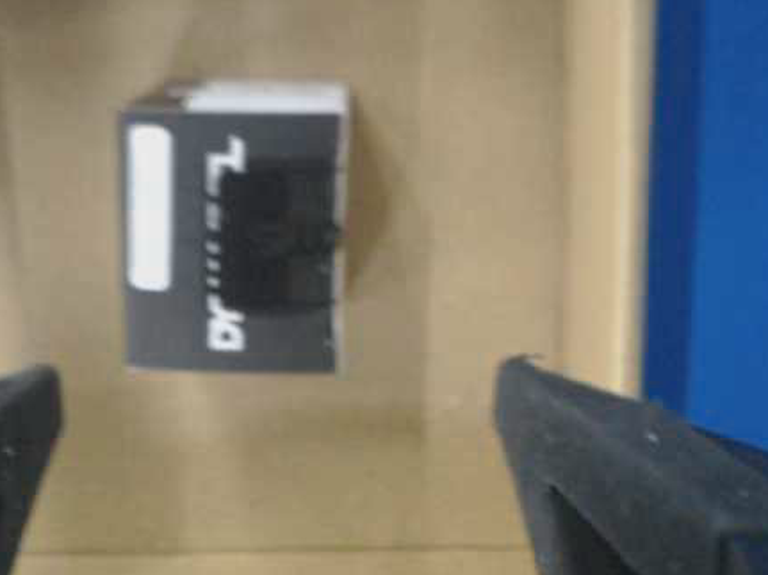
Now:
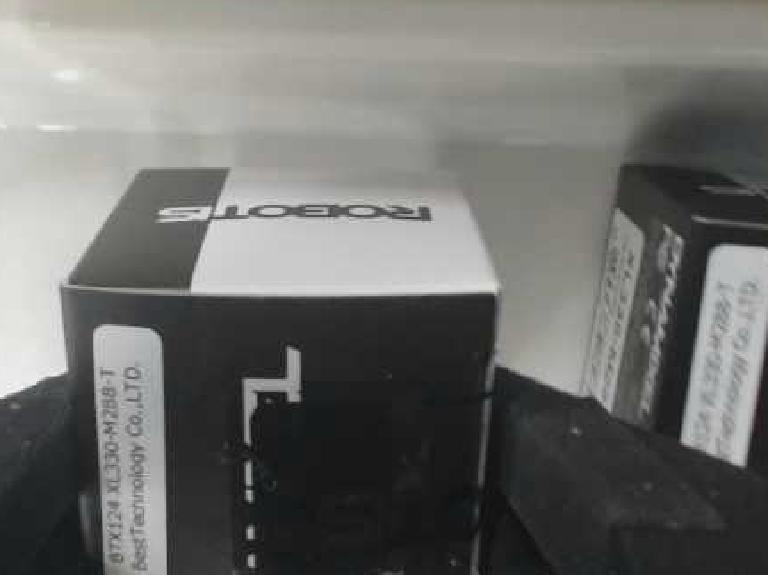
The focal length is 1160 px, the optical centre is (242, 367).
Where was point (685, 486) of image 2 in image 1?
on the gripper
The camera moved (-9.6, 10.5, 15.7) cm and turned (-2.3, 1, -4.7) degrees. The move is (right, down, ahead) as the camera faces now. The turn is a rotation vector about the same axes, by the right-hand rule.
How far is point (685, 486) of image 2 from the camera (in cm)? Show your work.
Match in image 1: it moves with the camera, so can't triangulate
Estimated depth ≈ 10.0 cm
